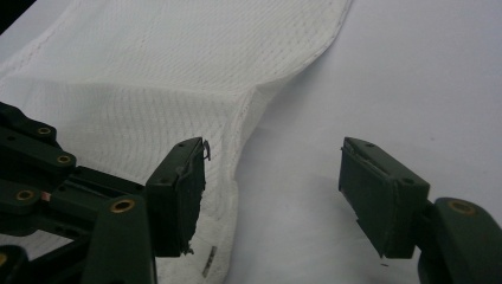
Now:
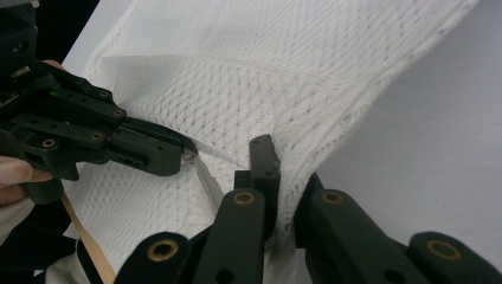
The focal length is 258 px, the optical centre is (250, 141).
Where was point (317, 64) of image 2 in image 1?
[215, 88]
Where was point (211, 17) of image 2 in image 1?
[132, 47]
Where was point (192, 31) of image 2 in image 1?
[112, 57]
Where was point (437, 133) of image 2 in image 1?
[291, 135]
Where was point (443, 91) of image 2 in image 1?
[296, 107]
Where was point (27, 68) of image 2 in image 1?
out of view
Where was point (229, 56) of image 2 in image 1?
[144, 80]
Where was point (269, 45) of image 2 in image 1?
[180, 73]
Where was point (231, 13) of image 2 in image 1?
[150, 45]
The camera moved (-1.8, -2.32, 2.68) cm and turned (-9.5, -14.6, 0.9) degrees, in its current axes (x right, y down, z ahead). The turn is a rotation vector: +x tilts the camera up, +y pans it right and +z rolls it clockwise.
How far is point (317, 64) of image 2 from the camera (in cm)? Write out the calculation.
In image 1: (215, 88)
Lens distortion: small
With the camera's turn undone = (215, 88) rotated by (9.5, 14.6, -0.9) degrees = (280, 41)
Parallax in x = 280 - 317 = -37 px
Pixels from centre = 280 - 250 = 30 px
Depth = (focal length · move right - pixels from centre · move ahead) / parallax = (258 · (-1.8) - 30 · 2.68) / (-37) = (-464.4 - 80.4) / (-37) = -544.8 / (-37) = 14.7 cm
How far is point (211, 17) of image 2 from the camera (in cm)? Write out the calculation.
In image 1: (132, 47)
Lens distortion: small
With the camera's turn undone = (132, 47) rotated by (9.5, 14.6, -0.9) degrees = (197, 6)
Parallax in x = 197 - 211 = -14 px
Pixels from centre = 197 - 250 = -53 px
Depth = (focal length · move right - pixels from centre · move ahead) / parallax = (258 · (-1.8) - (-53) · 2.68) / (-14) = (-464.4 - (-142.04)) / (-14) = -322.36 / (-14) = 23.0 cm
